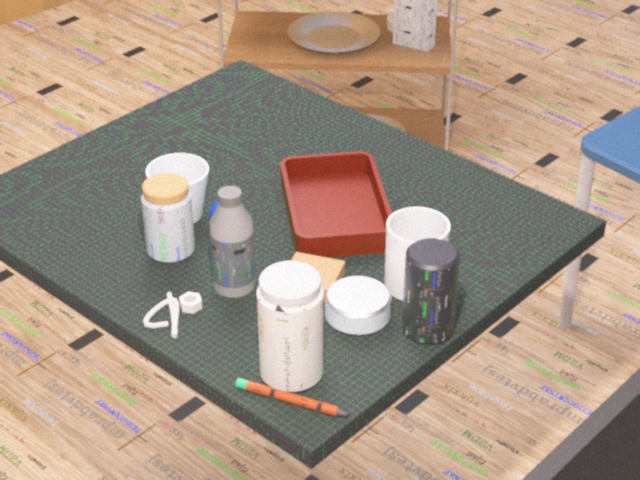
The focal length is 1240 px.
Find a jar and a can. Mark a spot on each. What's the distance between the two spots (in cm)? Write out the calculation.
Jar: at (290, 326), depth ≈ 141.1 cm
Can: at (430, 290), depth ≈ 149.4 cm
Gap in the image plane ≈ 17.1 cm
Depth gap = 149.4 - 141.1 = 8.3 cm
Straight-line distance = √(gap in the image plane² + depth gap²) = √(17.1² + 8.3²) = 19.0 cm
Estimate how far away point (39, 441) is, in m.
2.382
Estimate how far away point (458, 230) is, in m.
1.750
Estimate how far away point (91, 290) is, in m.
1.638
